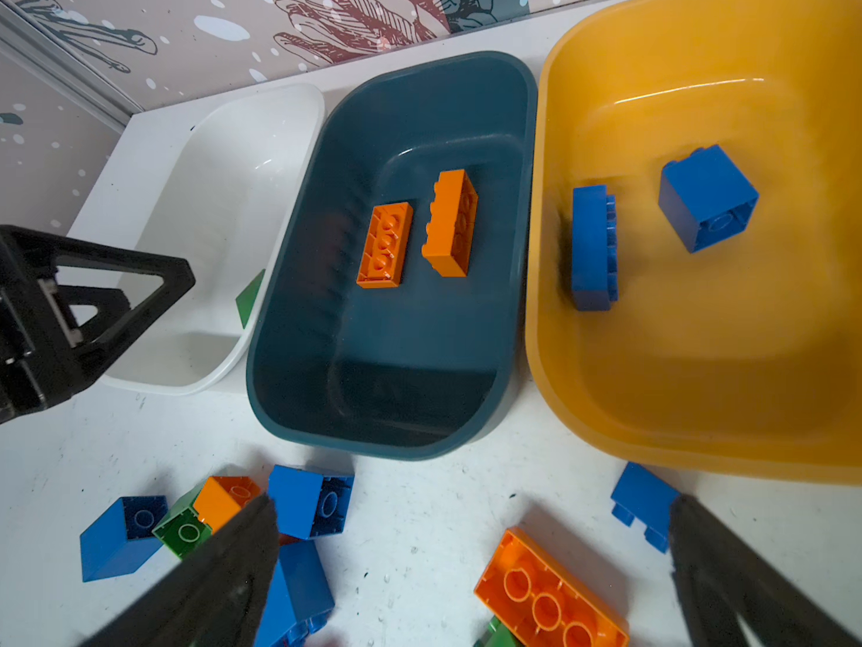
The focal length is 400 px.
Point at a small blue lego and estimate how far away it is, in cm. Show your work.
Pixel: (594, 205)
Edge pixels: (591, 186), (595, 310)
Span in pixels = √((595 - 591)² + (310 - 186)²) = 124 px
Actual span ≈ 6.9 cm
Distance from the camera = focal length · actual span / span in pixels = 400 · 6.9 / 124 = 22.3 cm
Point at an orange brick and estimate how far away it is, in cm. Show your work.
Pixel: (446, 249)
Edge pixels: (442, 275), (458, 170)
Span in pixels = √((458 - 442)² + (275 - 170)²) = 106 px
Actual span ≈ 7.0 cm
Distance from the camera = focal length · actual span / span in pixels = 400 · 7.0 / 106 = 26.4 cm
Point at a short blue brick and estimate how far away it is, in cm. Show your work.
Pixel: (118, 540)
Edge pixels: (122, 497), (126, 573)
Span in pixels = √((126 - 122)² + (573 - 497)²) = 76 px
Actual span ≈ 5.1 cm
Distance from the camera = focal length · actual span / span in pixels = 400 · 5.1 / 76 = 26.8 cm
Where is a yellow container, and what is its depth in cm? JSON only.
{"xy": [821, 349], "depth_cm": 19.4}
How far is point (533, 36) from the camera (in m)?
0.353
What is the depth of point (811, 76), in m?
0.229
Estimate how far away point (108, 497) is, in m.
0.321
